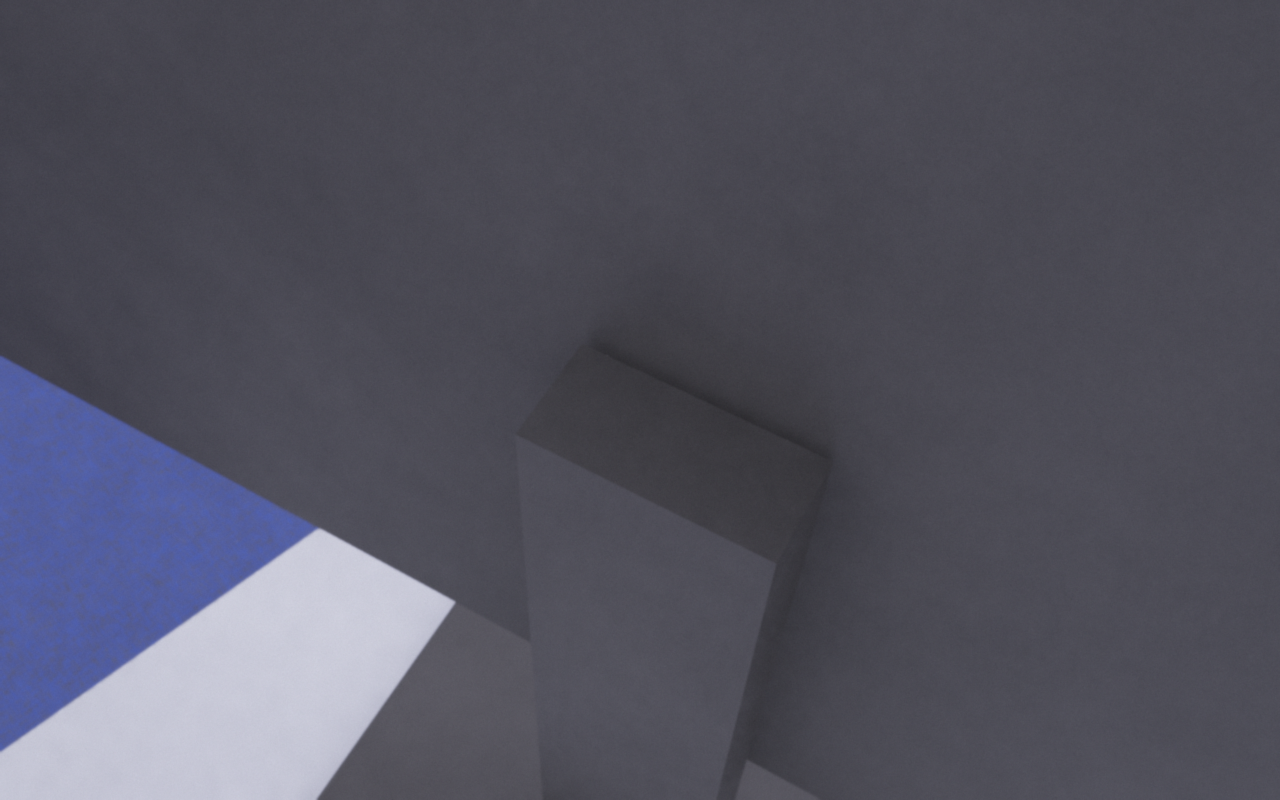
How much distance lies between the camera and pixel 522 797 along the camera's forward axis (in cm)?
48.5

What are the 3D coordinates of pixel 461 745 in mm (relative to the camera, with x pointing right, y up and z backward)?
(-66, -128, -495)

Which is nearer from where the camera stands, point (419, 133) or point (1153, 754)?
point (419, 133)

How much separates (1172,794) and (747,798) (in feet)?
0.745

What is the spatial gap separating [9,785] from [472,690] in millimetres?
172

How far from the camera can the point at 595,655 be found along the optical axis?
315 mm

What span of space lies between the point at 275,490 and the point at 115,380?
0.201ft

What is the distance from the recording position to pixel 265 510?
4.746 feet

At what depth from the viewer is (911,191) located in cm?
19.4

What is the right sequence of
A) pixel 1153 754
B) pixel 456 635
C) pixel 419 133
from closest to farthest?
pixel 419 133
pixel 1153 754
pixel 456 635

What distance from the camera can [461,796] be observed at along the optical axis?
48.4cm

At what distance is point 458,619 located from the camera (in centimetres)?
52.4

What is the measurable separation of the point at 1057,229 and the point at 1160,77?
0.030 metres

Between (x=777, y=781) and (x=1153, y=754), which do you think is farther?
(x=777, y=781)

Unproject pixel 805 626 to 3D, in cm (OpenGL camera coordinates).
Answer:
(3.8, -5.3, -30.9)

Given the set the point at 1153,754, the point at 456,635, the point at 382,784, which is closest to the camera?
the point at 1153,754

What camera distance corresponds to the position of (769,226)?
215mm

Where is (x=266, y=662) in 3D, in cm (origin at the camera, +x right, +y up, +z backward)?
(-14.6, -10.3, -52.1)

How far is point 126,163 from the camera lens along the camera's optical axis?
310 millimetres

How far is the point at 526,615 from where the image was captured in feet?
1.286

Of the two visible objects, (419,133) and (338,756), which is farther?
(338,756)

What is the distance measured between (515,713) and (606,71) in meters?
0.343

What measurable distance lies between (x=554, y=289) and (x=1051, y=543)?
104 millimetres
